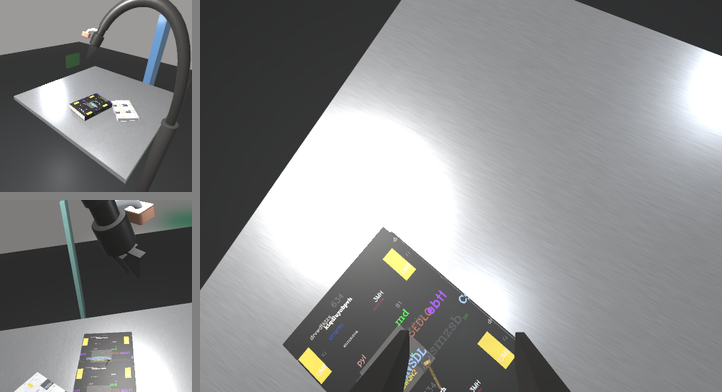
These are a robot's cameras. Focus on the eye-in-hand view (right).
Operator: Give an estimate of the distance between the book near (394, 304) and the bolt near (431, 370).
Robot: Approximately 7.0 centimeters
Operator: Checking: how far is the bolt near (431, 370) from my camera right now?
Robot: Approximately 34.3 centimeters
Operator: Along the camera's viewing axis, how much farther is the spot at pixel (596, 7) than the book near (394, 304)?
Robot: Approximately 112.0 centimeters
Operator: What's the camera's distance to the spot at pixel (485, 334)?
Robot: Approximately 35.0 centimeters
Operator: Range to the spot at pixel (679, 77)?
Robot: Approximately 42.9 centimeters
